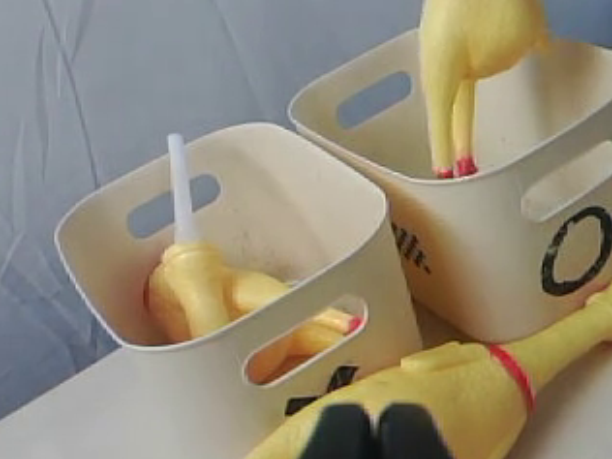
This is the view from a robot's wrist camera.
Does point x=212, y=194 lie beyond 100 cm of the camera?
No.

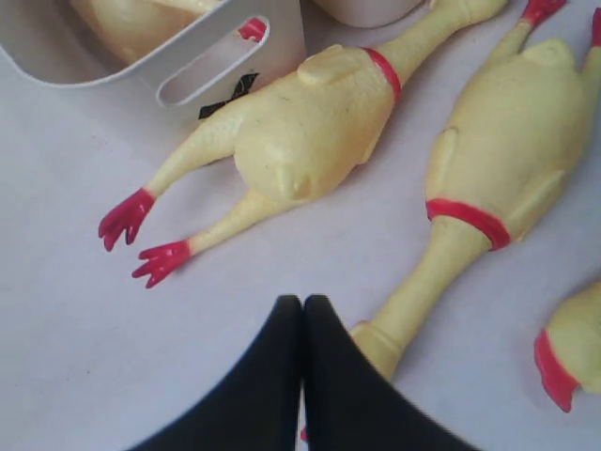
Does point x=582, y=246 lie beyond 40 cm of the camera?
No.

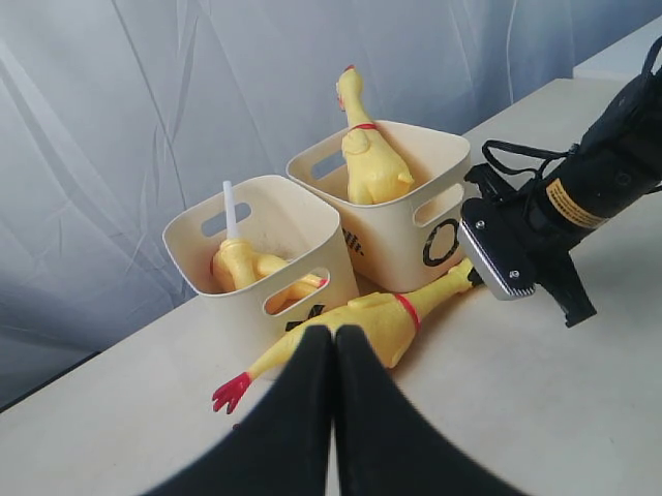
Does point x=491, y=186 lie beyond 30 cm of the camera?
Yes.

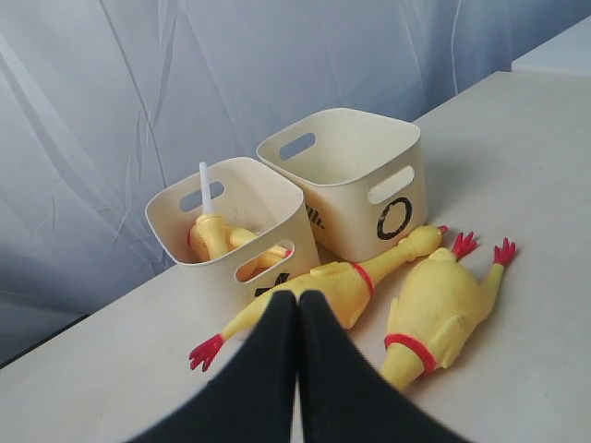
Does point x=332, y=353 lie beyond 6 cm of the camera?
Yes.

